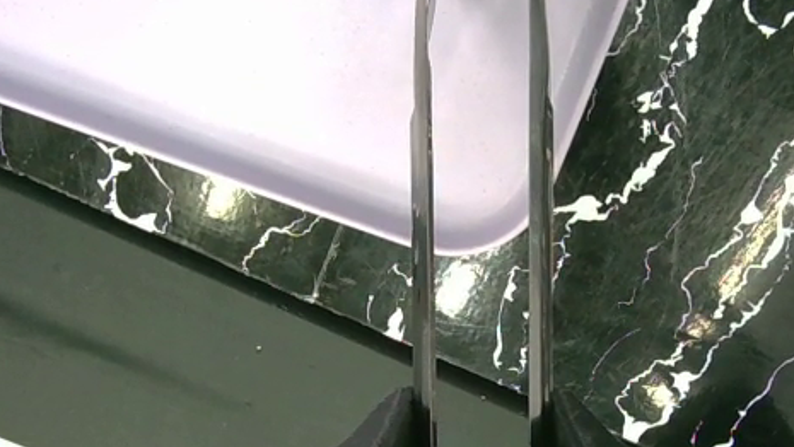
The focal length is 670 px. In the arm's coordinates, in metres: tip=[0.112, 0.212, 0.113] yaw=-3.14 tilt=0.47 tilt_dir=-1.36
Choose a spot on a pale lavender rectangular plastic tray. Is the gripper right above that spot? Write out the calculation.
Pale lavender rectangular plastic tray: pixel (216, 38)
Spot straight below the gripper: (514, 257)
Offset right in the image ≈ -0.097 m
Offset up in the image ≈ 0.075 m
Image right, in the arm's axes = (cos(yaw), sin(yaw)) = (cos(-3.14), sin(-3.14)) = (-1.000, -0.002)
Image up, in the arm's axes = (-sin(yaw), cos(yaw)) = (0.002, -1.000)
Move = offset right · image right + offset up · image up = -0.097 · (-1.000, -0.002) + 0.075 · (0.002, -1.000) = (0.097, -0.075) m
New position = tip + move = (0.112, 0.212) + (0.097, -0.075) = (0.209, 0.137) m
Distance to move = √(0.097² + (-0.075)²) = 0.123 m
Lined up (within 0.02 m)? 0.123 ≥ 0.02, so no
